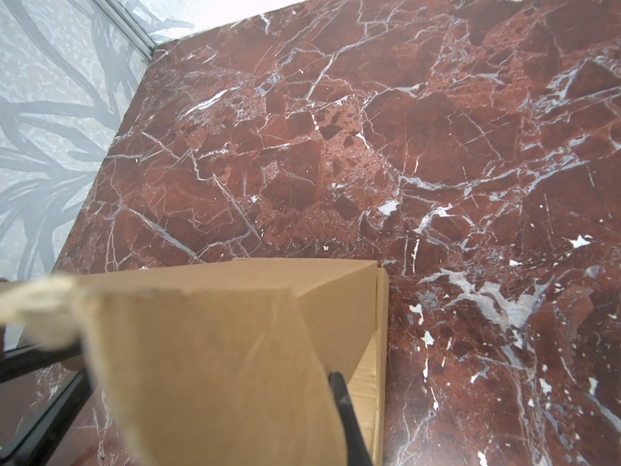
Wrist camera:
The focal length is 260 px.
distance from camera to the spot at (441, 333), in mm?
It's 219 millimeters away.

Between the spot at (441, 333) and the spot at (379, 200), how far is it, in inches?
Roughly 5.3 inches in a straight line.

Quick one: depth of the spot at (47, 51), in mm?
It's roughly 510 millimeters from the lens.

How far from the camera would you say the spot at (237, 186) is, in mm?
It's roughly 368 millimeters from the lens.

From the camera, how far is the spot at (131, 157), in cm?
Estimated at 49.1 centimeters.

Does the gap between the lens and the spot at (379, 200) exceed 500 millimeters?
No.

